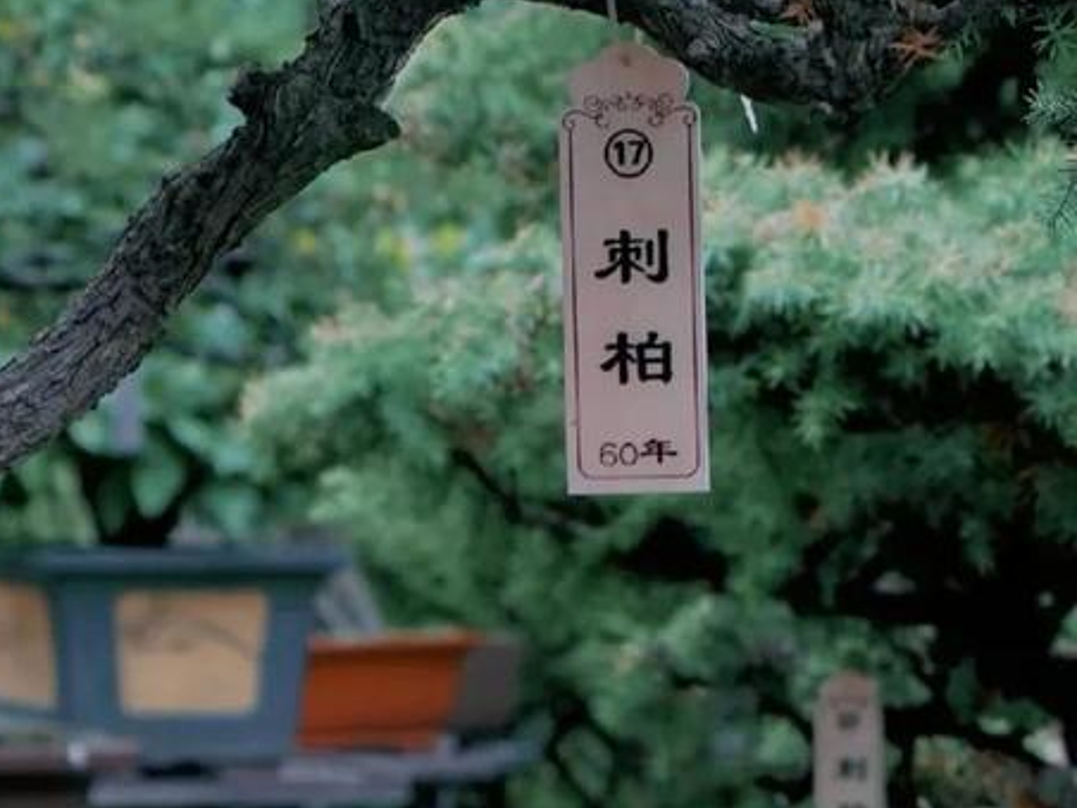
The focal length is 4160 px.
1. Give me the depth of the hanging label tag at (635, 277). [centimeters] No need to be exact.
roughly 120 cm
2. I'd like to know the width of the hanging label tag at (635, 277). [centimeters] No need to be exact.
roughly 4 cm
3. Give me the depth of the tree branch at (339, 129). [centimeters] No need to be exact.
roughly 114 cm
